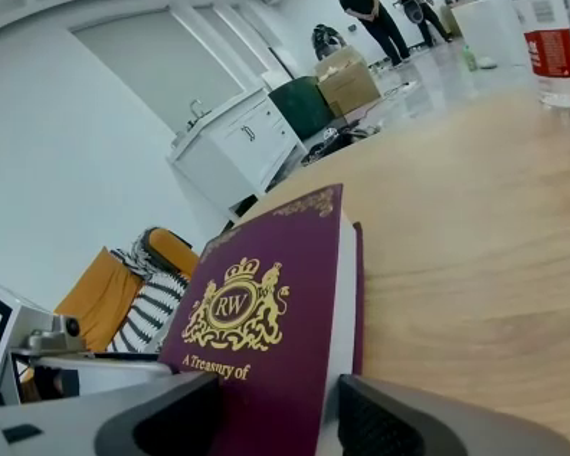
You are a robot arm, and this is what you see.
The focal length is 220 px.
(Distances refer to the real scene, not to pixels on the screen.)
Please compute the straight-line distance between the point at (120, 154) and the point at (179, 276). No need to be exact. approximately 115 cm
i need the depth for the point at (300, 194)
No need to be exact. approximately 35 cm
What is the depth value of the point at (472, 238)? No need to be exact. approximately 12 cm
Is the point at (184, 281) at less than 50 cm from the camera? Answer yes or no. no
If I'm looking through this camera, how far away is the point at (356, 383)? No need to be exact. approximately 6 cm
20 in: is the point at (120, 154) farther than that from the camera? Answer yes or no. yes
